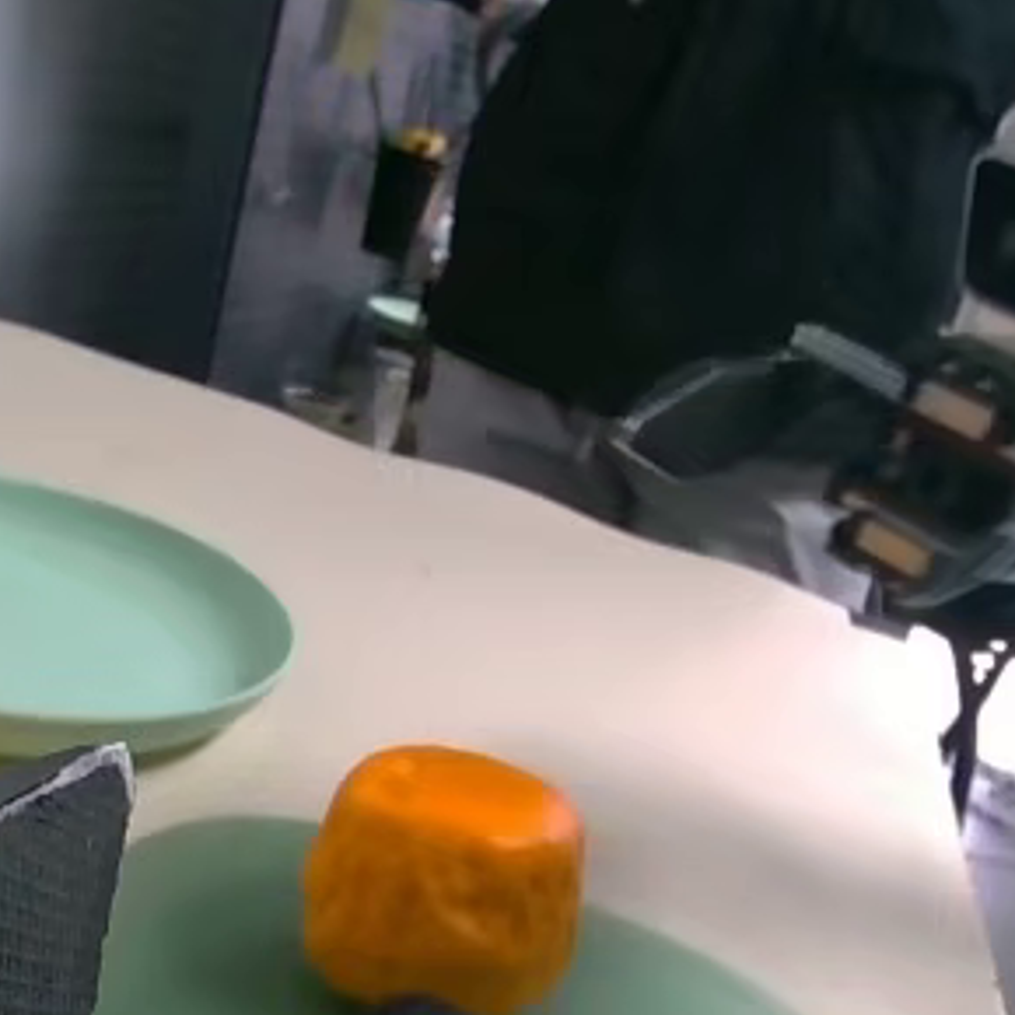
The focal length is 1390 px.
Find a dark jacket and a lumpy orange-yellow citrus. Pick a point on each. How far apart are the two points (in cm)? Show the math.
Dark jacket: pixel (747, 106), depth ~ 87.8 cm
Lumpy orange-yellow citrus: pixel (442, 862), depth ~ 30.5 cm
Difference across the image ~ 44.0 cm
Depth difference = 87.8 - 30.5 = 57.3 cm
Distance = sqrt(difference across the image**2 + depth difference**2) = sqrt(44.0**2 + 57.3**2) = 72.2 cm
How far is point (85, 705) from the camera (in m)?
0.425
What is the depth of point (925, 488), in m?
0.354
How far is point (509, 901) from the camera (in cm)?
30.9
